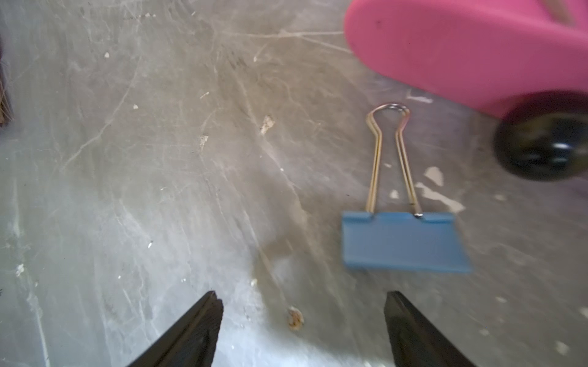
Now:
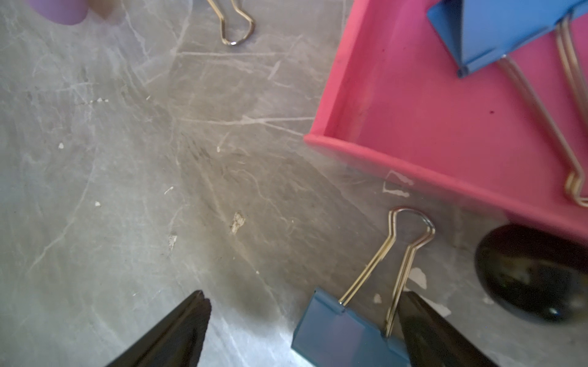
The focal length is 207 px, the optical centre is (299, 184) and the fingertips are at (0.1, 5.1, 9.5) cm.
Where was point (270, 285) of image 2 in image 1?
[293, 181]
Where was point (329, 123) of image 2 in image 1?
out of view
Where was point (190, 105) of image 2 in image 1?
[231, 20]
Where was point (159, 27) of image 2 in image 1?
out of view
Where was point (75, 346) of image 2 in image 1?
[100, 236]
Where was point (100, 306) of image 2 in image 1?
[128, 199]
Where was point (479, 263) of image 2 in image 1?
[497, 145]
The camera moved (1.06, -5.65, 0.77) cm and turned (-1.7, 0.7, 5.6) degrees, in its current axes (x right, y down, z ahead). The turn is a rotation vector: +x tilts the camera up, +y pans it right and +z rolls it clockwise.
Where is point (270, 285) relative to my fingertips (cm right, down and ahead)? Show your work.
In image 1: (293, 181)
Lens distortion: small
Corrected for the turn = (293, 181) rotated by (1.7, -0.7, -5.6) degrees = (290, 176)
Disparity in y = 176 − 285 = -109 px
Pixels from centre = 176 − 184 = -8 px
Depth = (focal length × move down − pixels from centre × move ahead) / disparity = (207 × (-5.65) − (-8) × 0.77) / (-109) = (-1169.55 − (-6.16)) / (-109) = -1163.39 / (-109) = 10.7 cm
Right of the camera ≈ -1.5 cm
Down from the camera ≈ 4.9 cm
Offset = (right, down, depth) − fingertips = (-1.5, 4.9, 10.7) − (0.1, 5.1, 9.5) = (-1.6, -0.2, 1.2) cm
Is that point where the fingertips would close? maybe
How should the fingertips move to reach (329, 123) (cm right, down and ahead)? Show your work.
In image 1: out of view, so can't triangulate
Estimated depth ≈ 7.5 cm
Right of the camera = (x − centre x) × depth / focal length = (329 − 299) × 7.5 / 207 = 1.1 cm
Down from the camera = (y − centre y) × depth / focal length = (123 − 184) × 7.5 / 207 = -2.2 cm
Offset = (right, down, depth) − fingertips = (1.1, -2.2, 7.5) − (0.1, 5.1, 9.5) = (1.0, -7.3, -2.0) cm
Is that point where the fingertips would close? no
